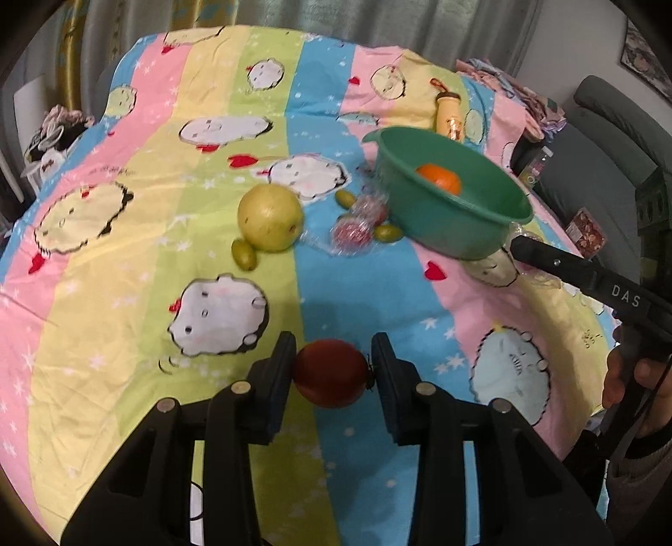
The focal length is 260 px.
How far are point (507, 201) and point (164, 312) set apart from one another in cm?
40.0

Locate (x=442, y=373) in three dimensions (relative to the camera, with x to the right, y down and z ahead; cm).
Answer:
(7.6, 7.1, 16.5)

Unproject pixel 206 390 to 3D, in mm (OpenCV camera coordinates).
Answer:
(-78, 69, 129)

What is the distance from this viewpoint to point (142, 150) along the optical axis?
0.280 meters

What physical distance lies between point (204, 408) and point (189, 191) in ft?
0.817

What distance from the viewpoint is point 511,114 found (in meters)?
0.536

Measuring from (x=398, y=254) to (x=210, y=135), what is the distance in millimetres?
349

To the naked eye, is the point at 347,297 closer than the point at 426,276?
Yes

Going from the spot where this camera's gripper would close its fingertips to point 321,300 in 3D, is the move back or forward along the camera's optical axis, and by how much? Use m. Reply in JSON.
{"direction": "forward", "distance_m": 0.062}

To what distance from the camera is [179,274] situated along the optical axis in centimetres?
17.8

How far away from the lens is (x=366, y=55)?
438 millimetres

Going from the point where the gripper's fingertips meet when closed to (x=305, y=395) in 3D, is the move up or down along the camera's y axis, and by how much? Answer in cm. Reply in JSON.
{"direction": "down", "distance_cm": 1.8}

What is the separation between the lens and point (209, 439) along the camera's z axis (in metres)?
0.052

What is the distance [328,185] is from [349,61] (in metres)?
0.401

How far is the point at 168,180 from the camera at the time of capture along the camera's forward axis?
0.247 meters

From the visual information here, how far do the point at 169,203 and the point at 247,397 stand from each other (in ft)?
0.792

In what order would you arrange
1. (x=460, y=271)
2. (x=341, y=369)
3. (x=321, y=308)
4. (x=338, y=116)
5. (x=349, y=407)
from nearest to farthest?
(x=341, y=369) → (x=349, y=407) → (x=321, y=308) → (x=460, y=271) → (x=338, y=116)

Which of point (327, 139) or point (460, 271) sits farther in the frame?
point (327, 139)

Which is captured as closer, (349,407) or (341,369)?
(341,369)

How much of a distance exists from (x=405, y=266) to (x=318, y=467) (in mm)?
182

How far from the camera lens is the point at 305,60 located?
0.404m

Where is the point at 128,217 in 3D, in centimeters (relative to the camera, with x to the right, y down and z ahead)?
(-21.8, -6.0, 19.9)

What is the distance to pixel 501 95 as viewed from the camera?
1.746 feet

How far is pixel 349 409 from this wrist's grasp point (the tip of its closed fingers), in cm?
4.8

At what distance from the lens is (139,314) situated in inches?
5.82

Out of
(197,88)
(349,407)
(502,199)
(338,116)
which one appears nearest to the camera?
(349,407)

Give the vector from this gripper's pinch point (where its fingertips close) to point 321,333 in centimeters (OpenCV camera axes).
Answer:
(-1.0, 0.6, 4.5)
